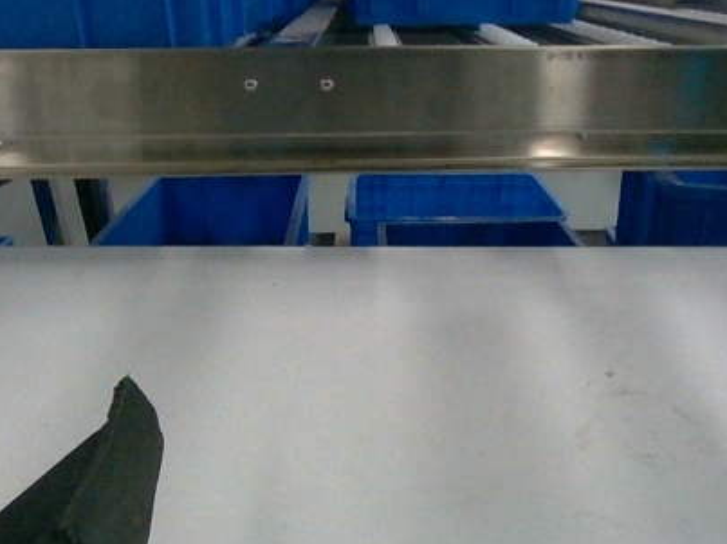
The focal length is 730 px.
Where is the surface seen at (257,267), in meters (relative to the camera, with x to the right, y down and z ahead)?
(-0.090, -0.004, 0.636)

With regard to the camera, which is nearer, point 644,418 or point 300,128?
point 644,418

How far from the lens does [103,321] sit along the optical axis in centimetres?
57.1

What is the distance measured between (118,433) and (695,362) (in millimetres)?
494

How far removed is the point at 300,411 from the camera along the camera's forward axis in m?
0.476

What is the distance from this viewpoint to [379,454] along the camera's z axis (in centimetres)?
44.1

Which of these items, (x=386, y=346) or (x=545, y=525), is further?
(x=386, y=346)

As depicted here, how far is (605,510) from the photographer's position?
39.8 centimetres

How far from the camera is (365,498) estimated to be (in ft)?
1.350

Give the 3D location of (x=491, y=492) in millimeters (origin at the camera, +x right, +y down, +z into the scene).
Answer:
(73, 125, 412)

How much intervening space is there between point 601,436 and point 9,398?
1.262ft

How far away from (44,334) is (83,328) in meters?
0.028

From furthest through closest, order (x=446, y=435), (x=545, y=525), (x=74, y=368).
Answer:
(x=74, y=368) > (x=446, y=435) > (x=545, y=525)

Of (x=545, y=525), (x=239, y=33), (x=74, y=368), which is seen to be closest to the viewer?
(x=545, y=525)

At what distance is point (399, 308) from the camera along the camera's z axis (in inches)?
22.60

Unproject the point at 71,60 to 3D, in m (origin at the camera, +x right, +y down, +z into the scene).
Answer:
(-0.210, -0.154, 0.538)

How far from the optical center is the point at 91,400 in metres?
0.492

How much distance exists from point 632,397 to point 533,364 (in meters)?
0.070

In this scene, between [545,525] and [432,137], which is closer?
[545,525]

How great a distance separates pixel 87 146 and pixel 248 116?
125mm

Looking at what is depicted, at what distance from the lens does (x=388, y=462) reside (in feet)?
1.425

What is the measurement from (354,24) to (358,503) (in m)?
0.764

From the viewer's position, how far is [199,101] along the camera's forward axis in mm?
555
